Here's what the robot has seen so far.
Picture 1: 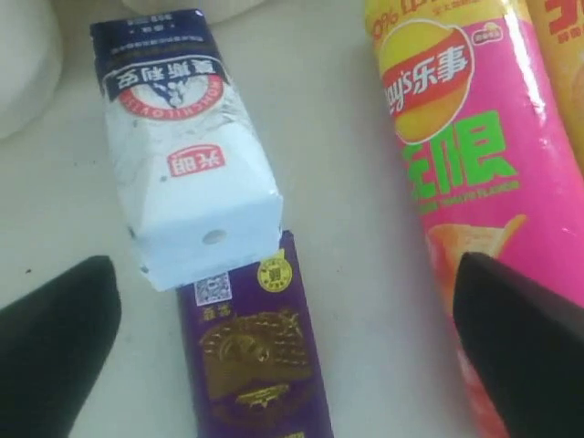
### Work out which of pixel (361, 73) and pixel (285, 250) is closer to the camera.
Pixel (285, 250).

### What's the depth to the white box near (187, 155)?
13.6 cm.

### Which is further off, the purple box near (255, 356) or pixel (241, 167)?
The purple box near (255, 356).

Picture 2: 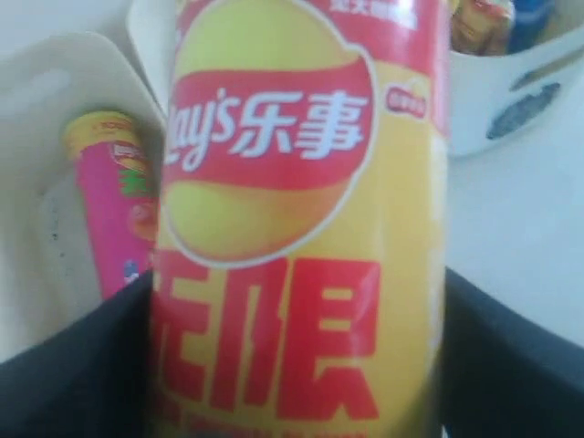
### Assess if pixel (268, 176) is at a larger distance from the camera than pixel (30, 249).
No.

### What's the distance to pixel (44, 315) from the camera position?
37.9 cm.

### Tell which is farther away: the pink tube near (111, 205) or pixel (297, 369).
The pink tube near (111, 205).

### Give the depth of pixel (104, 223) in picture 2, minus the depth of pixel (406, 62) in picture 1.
17.0 cm.

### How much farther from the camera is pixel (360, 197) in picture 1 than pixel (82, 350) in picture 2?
14.4 cm.

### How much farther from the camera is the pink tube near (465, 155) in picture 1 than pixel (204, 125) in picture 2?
9.0 cm.

